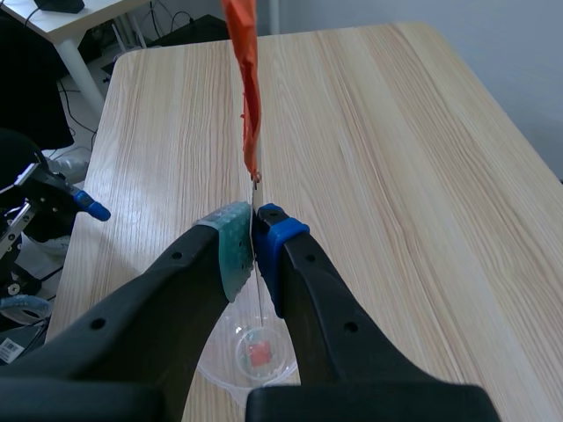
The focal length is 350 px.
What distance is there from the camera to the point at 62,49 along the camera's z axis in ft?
2.243

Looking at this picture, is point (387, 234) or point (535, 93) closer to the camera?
point (387, 234)

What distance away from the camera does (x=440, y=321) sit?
13.30 inches

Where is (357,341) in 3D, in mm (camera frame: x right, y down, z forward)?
(13, 24, 63)

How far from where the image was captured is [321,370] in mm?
65

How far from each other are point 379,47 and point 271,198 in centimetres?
40.6

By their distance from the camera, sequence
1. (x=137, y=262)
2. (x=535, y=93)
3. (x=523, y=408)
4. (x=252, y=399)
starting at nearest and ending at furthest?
1. (x=252, y=399)
2. (x=523, y=408)
3. (x=137, y=262)
4. (x=535, y=93)

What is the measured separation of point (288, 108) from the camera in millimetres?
548

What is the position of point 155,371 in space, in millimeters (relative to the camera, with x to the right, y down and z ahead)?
(-27, 33, 70)

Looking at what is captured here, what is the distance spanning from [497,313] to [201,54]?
0.625m

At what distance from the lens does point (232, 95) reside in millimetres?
571

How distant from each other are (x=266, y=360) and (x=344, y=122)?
1.169ft

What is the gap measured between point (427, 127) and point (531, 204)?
174 mm

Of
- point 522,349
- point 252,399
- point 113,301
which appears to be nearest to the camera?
point 252,399

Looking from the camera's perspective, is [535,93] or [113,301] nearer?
[113,301]

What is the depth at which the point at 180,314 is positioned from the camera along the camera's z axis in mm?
80

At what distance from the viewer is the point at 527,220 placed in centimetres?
40.4

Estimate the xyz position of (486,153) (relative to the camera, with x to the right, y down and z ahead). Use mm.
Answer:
(276, -78, 473)

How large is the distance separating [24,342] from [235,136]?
0.353m

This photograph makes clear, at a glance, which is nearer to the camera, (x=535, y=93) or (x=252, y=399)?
(x=252, y=399)

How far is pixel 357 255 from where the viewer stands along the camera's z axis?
1.268ft

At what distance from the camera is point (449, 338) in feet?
1.075

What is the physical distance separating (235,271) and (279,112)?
18.23 inches
